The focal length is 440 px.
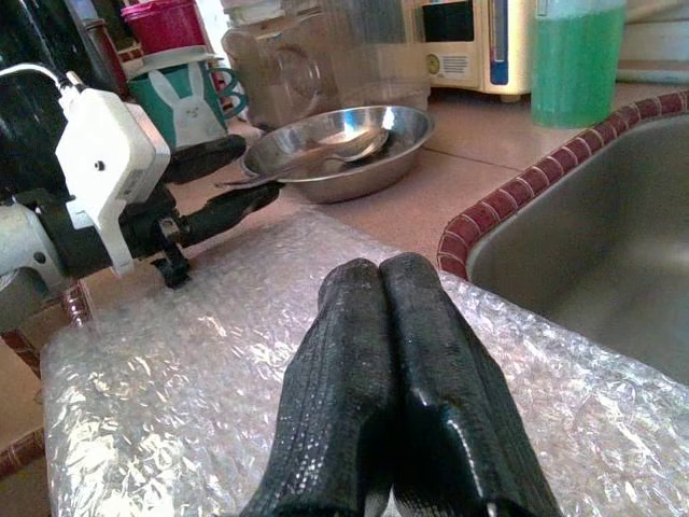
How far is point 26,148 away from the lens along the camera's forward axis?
37.3cm

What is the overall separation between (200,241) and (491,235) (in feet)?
0.605

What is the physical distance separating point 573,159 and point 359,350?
1.052 feet

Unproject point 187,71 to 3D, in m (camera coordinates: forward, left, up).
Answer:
(0.424, 0.157, 0.180)

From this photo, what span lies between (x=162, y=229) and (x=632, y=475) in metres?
0.233

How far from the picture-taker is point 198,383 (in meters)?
0.179

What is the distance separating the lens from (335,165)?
37.9 cm

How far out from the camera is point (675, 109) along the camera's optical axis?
0.357m

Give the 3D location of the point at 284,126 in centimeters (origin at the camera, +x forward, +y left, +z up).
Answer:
(41.3, 5.9, 12.2)

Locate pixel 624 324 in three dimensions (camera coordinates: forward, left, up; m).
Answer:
(0.356, -0.232, -0.059)

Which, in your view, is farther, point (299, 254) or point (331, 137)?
point (331, 137)

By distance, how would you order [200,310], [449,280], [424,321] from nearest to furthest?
[424,321] → [449,280] → [200,310]

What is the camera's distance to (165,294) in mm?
246

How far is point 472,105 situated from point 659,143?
6.62 inches

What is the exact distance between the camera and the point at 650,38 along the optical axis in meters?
0.431

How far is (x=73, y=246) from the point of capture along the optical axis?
8.39 inches

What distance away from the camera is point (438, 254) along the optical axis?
0.247 metres

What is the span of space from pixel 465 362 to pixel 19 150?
0.445 m

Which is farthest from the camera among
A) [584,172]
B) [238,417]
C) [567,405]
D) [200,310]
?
[584,172]

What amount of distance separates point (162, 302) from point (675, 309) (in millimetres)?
398

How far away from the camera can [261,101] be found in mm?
468

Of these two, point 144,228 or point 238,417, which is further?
point 144,228

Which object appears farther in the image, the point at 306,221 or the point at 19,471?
the point at 19,471
